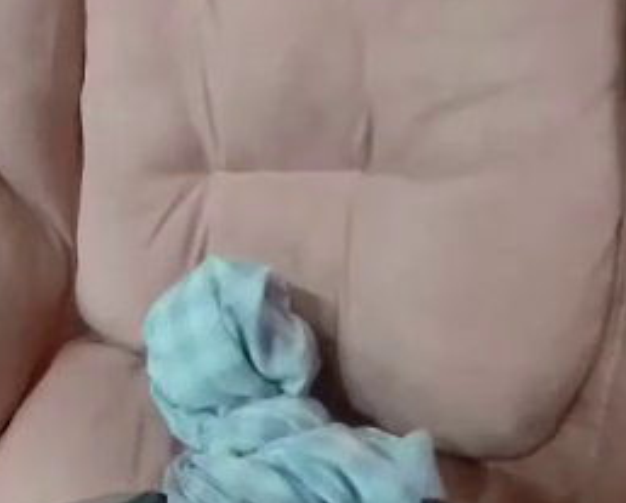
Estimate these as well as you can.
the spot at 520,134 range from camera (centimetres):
13.4
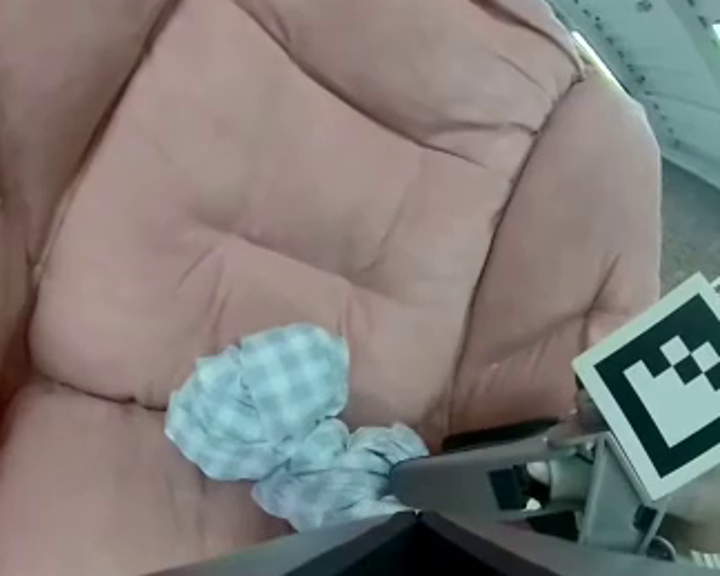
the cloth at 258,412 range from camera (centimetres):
20.0
